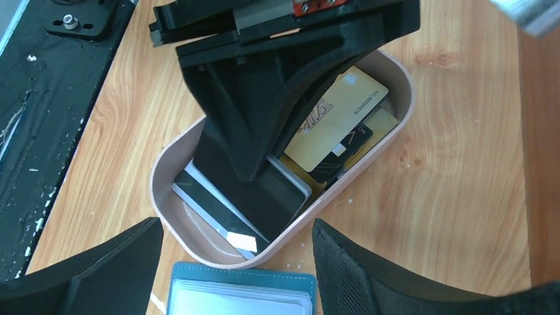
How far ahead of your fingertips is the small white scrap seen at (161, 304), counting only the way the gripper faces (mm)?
7mm

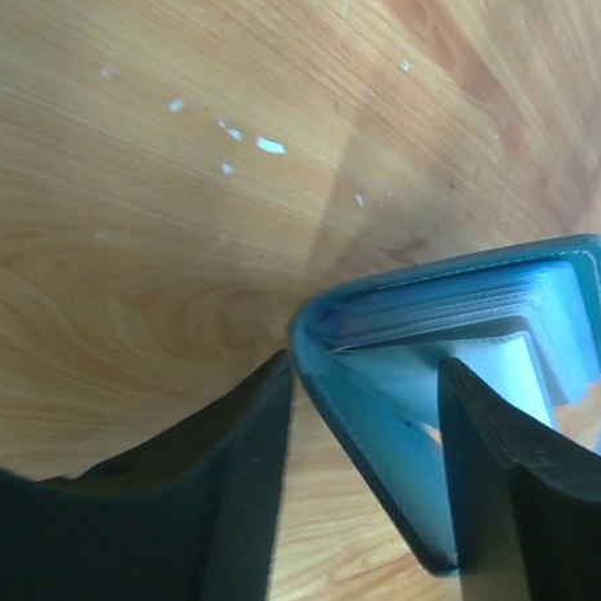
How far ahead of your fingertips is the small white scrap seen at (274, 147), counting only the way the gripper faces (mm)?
30mm

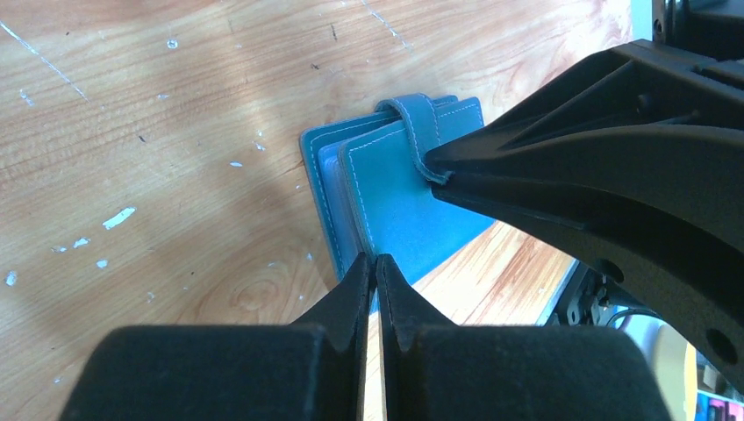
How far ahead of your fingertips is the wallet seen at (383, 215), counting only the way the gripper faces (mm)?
11mm

